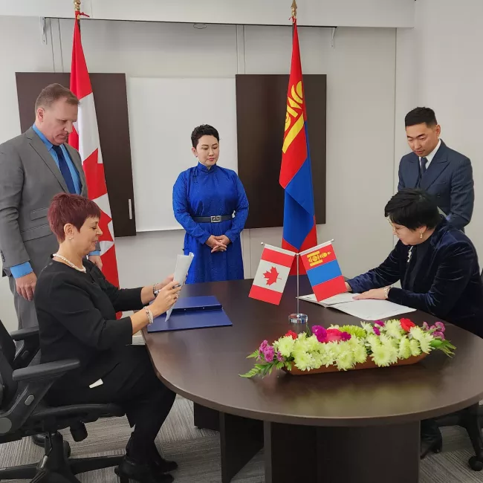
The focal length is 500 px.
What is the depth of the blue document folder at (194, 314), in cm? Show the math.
Opposite edges: (147, 328), (230, 321)
True span ≈ 36.7 cm
Apparent span = √((230 - 147)² + (328 - 321)²) = 83 px
Distance from the camera = focal length × true span / apparent span = 500 × 36.7 / 83 = 221.1 cm
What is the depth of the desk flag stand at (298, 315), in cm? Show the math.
Opposite edges: (298, 253), (297, 324)
True span ≈ 29.5 cm
Apparent span = √((298 - 297)² + (324 - 253)²) = 71 px
Distance from the camera = focal length × true span / apparent span = 500 × 29.5 / 71 = 207.7 cm
